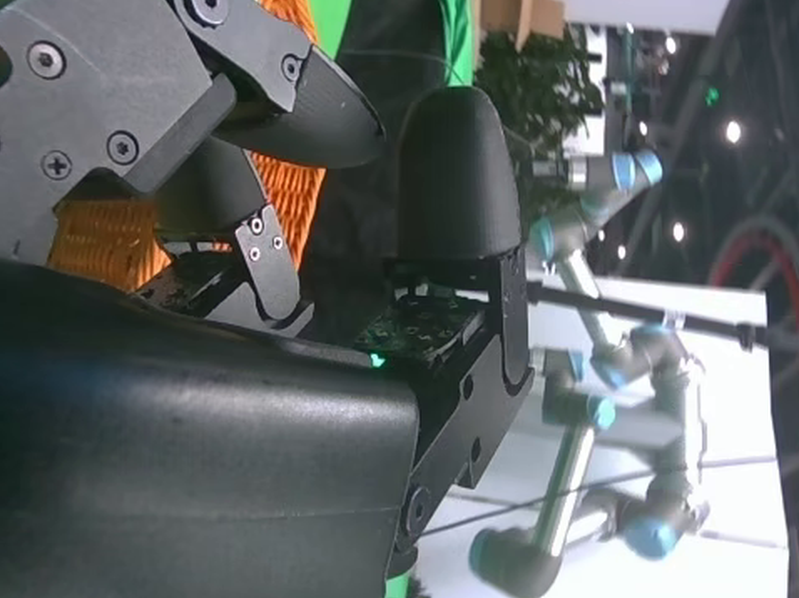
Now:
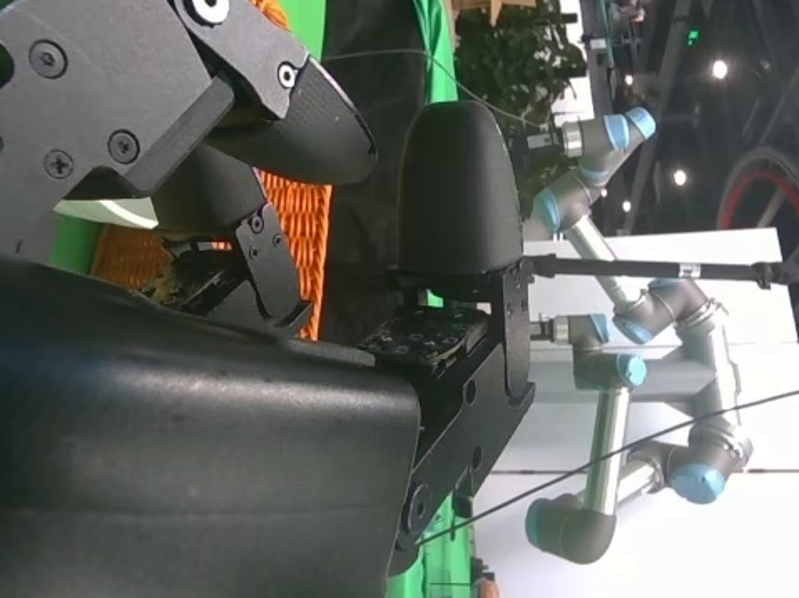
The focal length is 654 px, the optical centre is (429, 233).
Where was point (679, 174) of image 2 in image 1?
[678, 229]
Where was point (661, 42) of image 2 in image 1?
[680, 96]
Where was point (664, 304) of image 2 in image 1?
[643, 353]
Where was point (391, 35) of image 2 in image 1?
[414, 38]
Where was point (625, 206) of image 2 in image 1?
[621, 252]
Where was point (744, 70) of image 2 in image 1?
[757, 137]
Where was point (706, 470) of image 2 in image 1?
[660, 525]
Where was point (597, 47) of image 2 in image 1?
[617, 91]
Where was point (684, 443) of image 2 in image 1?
[642, 495]
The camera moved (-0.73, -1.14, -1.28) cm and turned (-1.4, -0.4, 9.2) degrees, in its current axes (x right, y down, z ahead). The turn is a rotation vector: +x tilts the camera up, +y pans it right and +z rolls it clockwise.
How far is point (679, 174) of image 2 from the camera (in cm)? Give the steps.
Same point in image 1: (678, 229)
Lens distortion: small
With the camera's turn undone = (678, 229) rotated by (1.4, 0.4, -9.2) degrees = (678, 173)
Shift in x = 678 − 679 = -1 px, too small to triangulate
Estimated depth ≈ 545.7 cm
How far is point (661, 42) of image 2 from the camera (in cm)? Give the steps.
Same point in image 1: (680, 96)
Lens distortion: small
With the camera's turn undone = (680, 96) rotated by (1.4, 0.4, -9.2) degrees = (660, 40)
Shift in y = 40 − 42 = -2 px, too small to triangulate
Estimated depth ≈ 536.7 cm
